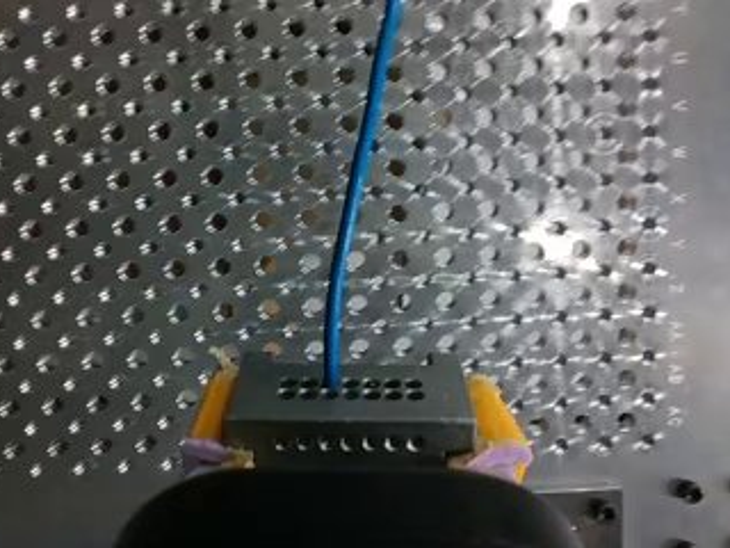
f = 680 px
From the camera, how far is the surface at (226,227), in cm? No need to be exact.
30 centimetres.

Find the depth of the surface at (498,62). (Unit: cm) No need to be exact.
30 centimetres.

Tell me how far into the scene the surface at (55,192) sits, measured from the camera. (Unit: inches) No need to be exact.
12 inches.

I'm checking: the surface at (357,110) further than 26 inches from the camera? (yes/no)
No.

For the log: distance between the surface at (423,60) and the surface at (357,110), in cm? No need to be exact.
3 centimetres.

